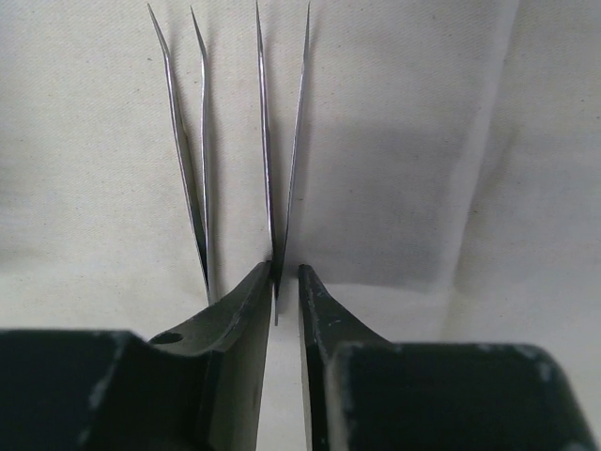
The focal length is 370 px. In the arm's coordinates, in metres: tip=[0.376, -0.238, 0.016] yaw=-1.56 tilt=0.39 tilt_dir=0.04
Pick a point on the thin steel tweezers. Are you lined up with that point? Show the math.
Thin steel tweezers: at (197, 194)
Spot straight below the gripper: (284, 271)
Error right in the picture: about -0.032 m
Error up in the picture: about 0.033 m
Picture right, in the arm's axes = (cos(yaw), sin(yaw)) = (cos(-1.56), sin(-1.56)) = (0.011, -1.000)
Picture up, in the arm's axes = (-sin(yaw), cos(yaw)) = (1.000, 0.011)
Move = error right * picture right + error up * picture up = -0.032 * (0.011, -1.000) + 0.033 * (1.000, 0.011) = (0.033, 0.032) m
Goal = tip + move = (0.376, -0.238) + (0.033, 0.032) = (0.409, -0.206) m
Distance to move = sqrt(0.033^2 + 0.032^2) = 0.046 m
Lined up (within 0.02 m)? 0.046 >= 0.02, so no
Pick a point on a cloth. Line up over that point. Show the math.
Cloth: at (447, 211)
Spot straight below the gripper: (284, 271)
Error right in the picture: about 0.059 m
Error up in the picture: about 0.029 m
Picture right, in the arm's axes = (cos(yaw), sin(yaw)) = (cos(-1.56), sin(-1.56)) = (0.011, -1.000)
Picture up, in the arm's axes = (-sin(yaw), cos(yaw)) = (1.000, 0.011)
Move = error right * picture right + error up * picture up = 0.059 * (0.011, -1.000) + 0.029 * (1.000, 0.011) = (0.030, -0.059) m
Goal = tip + move = (0.376, -0.238) + (0.030, -0.059) = (0.406, -0.297) m
Distance to move = sqrt(0.030^2 + (-0.059)^2) = 0.066 m
Lined up before moving (within 0.02 m)? 0.066 >= 0.02, so no
